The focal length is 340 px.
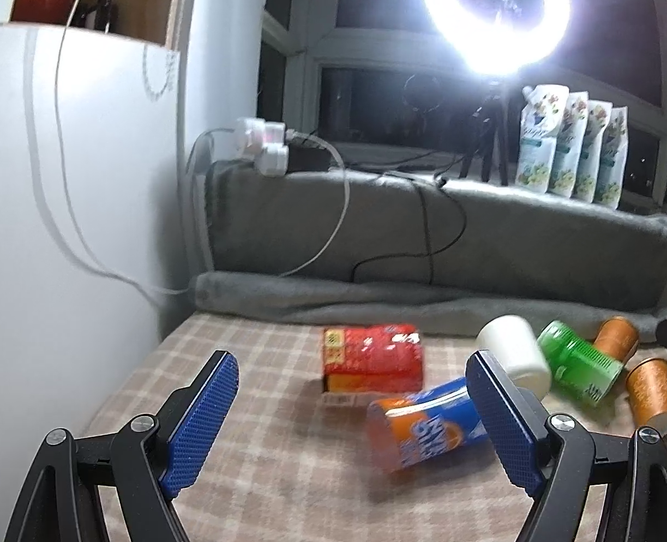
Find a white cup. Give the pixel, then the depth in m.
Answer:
(513, 353), 0.300 m

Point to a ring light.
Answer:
[496, 4]

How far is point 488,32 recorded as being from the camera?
1.296ft

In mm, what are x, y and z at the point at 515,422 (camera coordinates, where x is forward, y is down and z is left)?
(73, 41, -47)

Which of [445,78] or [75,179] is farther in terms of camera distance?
[445,78]

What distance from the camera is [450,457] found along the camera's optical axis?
25.7 cm

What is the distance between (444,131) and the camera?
3.595ft

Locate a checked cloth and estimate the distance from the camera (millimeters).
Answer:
[277, 500], 216 millimeters

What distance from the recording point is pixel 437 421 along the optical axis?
0.24 metres

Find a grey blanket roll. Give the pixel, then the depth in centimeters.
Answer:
[414,294], 45.8 centimeters

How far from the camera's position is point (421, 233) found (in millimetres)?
442

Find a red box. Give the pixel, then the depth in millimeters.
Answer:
[372,357], 288 millimeters

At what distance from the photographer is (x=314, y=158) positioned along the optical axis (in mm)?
448

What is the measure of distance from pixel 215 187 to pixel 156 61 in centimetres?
21.2

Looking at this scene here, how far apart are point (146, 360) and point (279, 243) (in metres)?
0.25

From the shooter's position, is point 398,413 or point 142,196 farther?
point 142,196

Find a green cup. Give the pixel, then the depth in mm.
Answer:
(580, 360), 296 mm

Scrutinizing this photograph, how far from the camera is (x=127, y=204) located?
14.49 inches

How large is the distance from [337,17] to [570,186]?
3.168 feet

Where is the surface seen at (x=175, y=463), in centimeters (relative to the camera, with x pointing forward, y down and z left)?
(6.4, 4.6, 3.8)

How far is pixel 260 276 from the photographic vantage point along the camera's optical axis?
467 millimetres

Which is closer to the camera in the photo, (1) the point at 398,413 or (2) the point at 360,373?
(1) the point at 398,413

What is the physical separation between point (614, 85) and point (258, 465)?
161.4cm
